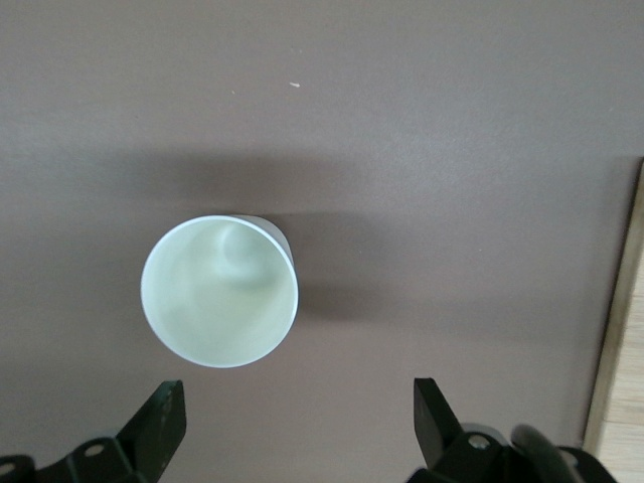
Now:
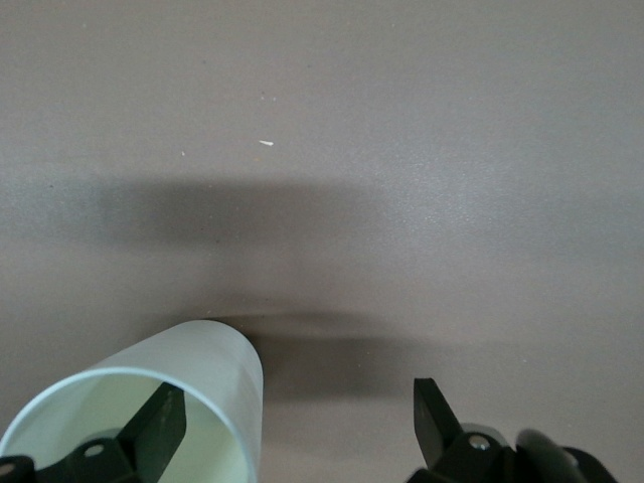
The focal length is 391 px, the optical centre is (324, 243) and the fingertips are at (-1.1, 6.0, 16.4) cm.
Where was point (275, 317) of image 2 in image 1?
[300, 215]
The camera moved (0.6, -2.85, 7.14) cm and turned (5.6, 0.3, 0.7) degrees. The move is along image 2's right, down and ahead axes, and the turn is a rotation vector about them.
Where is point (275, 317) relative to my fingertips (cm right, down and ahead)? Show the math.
Same point in image 1: (300, 215)
Lens distortion: small
With the camera's turn undone = (300, 215) rotated by (-5.6, -0.3, -0.7) degrees = (298, 254)
Parallax in y = 254 - 317 = -63 px
Pixels from centre = 254 - 243 = 11 px
Depth = (focal length * move down - pixels from centre * move ahead) / parallax = (391 * (-2.85) - 11 * 7.14) / (-63) = (-1114.35 - 78.54) / (-63) = -1192.89 / (-63) = 18.9 cm
Right of the camera = (x - centre x) * depth / focal length = (275 - 324) * 18.9 / 391 = -2.4 cm
Down from the camera = (y - centre y) * depth / focal length = (317 - 243) * 18.9 / 391 = 3.6 cm
Offset = (right, down, depth) - fingertips = (-2.4, 3.6, 18.9) - (-1.1, 6.0, 16.4) = (-1.3, -2.4, 2.5) cm
Is that point where the fingertips would close? no
